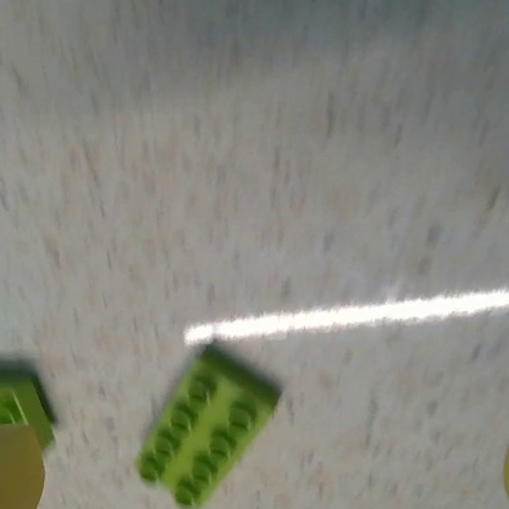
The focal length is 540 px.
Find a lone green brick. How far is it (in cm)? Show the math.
Location: (208, 428)
Edges: (167, 405), (242, 453)
Size in pixels = sqrt((242 - 167)^2 + (453 - 405)^2) = 89 px
Physical size: about 3.1 cm
Depth = focal length * physical size / size in pixels = 540 * 3.1 / 89 = 18.8 cm
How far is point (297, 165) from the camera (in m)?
0.150
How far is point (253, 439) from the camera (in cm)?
18.2
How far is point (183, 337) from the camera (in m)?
0.186
